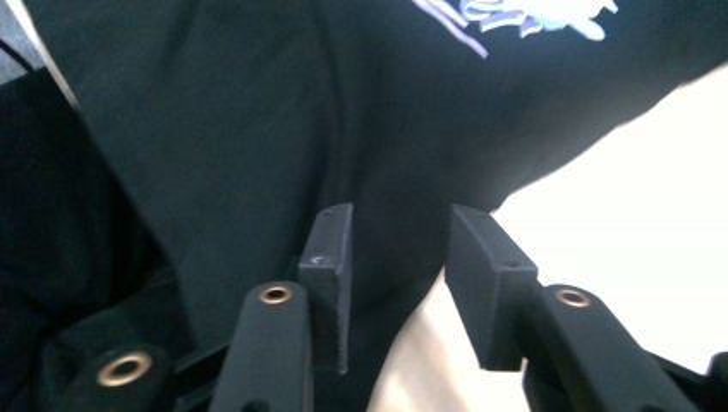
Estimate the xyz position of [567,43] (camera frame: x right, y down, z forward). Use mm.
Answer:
(90, -71, 163)

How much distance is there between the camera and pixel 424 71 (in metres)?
0.16

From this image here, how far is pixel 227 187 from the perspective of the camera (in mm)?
143

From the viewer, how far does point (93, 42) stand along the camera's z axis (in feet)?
0.56

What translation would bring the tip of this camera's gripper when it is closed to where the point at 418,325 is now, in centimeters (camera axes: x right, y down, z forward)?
(0.9, 3.2, 0.9)

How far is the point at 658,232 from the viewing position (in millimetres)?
132

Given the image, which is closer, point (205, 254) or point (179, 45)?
point (205, 254)

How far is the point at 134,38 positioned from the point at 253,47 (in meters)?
0.06

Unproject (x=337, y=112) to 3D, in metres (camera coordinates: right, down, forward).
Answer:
(-0.011, -0.040, 0.158)

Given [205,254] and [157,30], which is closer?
[205,254]

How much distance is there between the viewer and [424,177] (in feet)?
0.47

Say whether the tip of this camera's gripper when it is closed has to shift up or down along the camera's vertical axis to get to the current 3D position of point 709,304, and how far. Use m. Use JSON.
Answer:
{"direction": "down", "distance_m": 0.026}

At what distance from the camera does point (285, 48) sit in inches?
6.66

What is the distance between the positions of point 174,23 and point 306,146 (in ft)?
0.31

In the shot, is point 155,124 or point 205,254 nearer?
point 205,254

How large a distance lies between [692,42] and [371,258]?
16.9 cm

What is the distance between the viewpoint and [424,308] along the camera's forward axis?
0.393 ft

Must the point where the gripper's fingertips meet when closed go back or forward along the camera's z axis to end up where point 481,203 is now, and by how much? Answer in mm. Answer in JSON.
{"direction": "forward", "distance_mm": 29}

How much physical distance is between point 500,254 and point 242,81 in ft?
0.45

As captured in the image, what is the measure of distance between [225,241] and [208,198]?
0.02m

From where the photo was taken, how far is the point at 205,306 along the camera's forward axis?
0.12 metres

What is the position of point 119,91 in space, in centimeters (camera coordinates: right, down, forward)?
(-10.7, -5.0, 16.3)

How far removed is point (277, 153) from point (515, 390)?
0.11 m

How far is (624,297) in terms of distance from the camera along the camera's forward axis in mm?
125

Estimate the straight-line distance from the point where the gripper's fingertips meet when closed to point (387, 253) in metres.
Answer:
0.02
